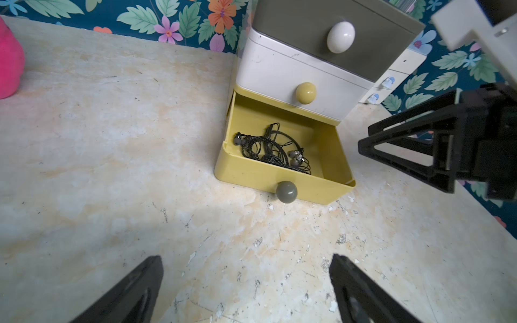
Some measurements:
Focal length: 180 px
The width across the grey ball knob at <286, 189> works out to 1.1 in.
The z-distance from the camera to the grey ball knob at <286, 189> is 9.4 in.
